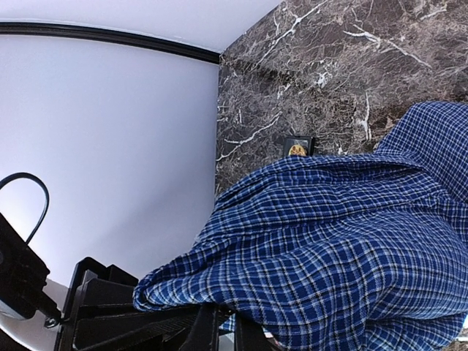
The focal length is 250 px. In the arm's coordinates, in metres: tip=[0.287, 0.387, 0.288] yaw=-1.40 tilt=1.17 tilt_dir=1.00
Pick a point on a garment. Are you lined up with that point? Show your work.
Garment: at (337, 251)
Where the gripper would land if it went straight down: (228, 302)
Error right in the image ≈ 0.022 m
Error up in the image ≈ 0.018 m
Image right, in the arm's axes = (cos(yaw), sin(yaw)) = (cos(-1.40), sin(-1.40)) = (0.170, -0.985)
Image up, in the arm's axes = (-sin(yaw), cos(yaw)) = (0.985, 0.170)
Move = error right × image right + error up × image up = 0.022 × (0.170, -0.985) + 0.018 × (0.985, 0.170) = (0.021, -0.019) m
Goal = tip + move = (0.287, 0.387) + (0.021, -0.019) = (0.308, 0.368) m
Length of the move = √(0.021² + (-0.019)²) = 0.028 m
Lined up (within 0.02 m)? 0.028 ≥ 0.02, so no
